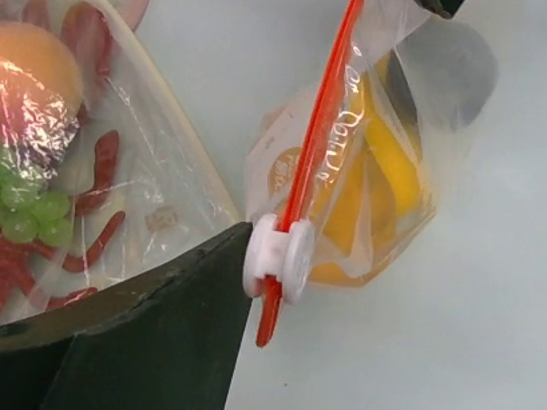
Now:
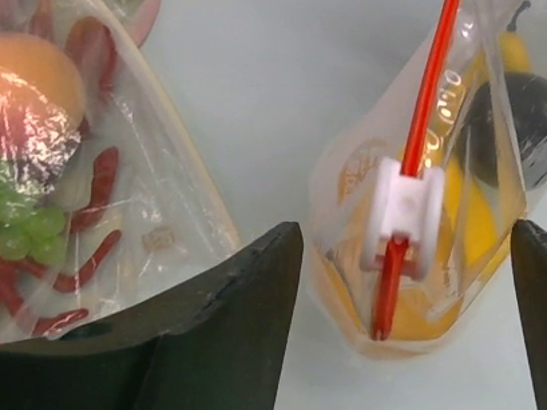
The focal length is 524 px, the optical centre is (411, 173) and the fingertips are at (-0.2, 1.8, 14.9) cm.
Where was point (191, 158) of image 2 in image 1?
[189, 139]
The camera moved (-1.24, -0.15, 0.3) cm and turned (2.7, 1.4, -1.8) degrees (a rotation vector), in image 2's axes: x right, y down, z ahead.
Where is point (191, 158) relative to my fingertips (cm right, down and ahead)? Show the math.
Same point in image 1: (189, 139)
Lens distortion: small
Without the rotation = (189, 139) rotated by (-2.7, -1.4, 1.8) degrees = (175, 156)
Disparity in x = 175 - 191 = -16 px
Pixels from centre = 175 - 411 = -236 px
Depth = (focal length · move right - pixels from centre · move ahead) / disparity = (524 · (-1.24) - (-236) · 0.3) / (-16) = (-649.76 - (-70.8)) / (-16) = -578.96 / (-16) = 36.2 cm
Right of the camera = (x - centre x) · depth / focal length = (191 - 411) · 36.2 / 524 = -15.2 cm
Down from the camera = (y - centre y) · depth / focal length = (158 - 173) · 36.2 / 524 = -1.0 cm
From the fingertips = (right, down, depth) - fingertips = (-15.2, -1.0, 36.2) - (-0.2, 1.8, 14.9) = (-15.0, -2.8, 21.3) cm
Between the fingers? no
